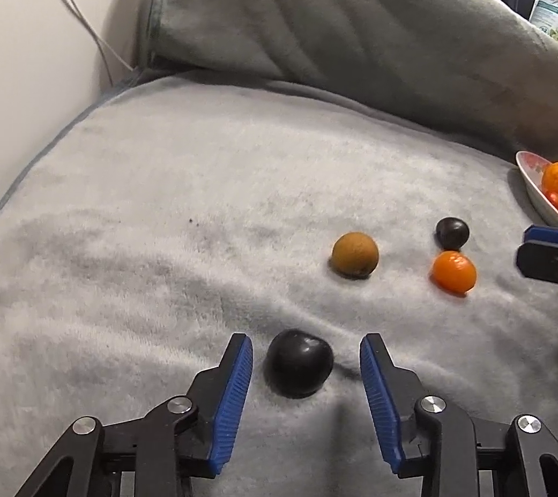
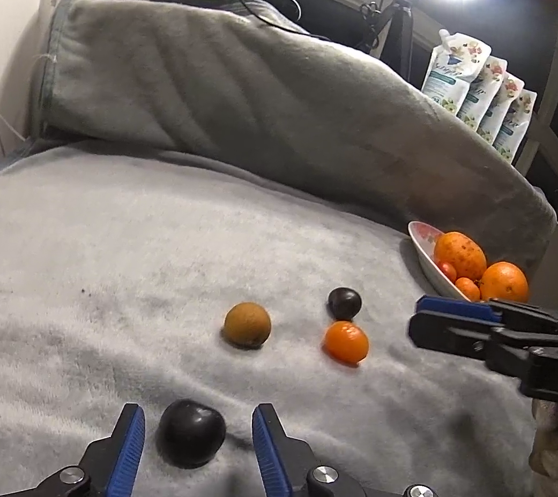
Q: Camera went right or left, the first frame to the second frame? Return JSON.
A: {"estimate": "right"}
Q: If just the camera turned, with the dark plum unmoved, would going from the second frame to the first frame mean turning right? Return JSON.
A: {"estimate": "no"}
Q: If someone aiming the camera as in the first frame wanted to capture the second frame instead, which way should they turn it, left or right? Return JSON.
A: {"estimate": "right"}
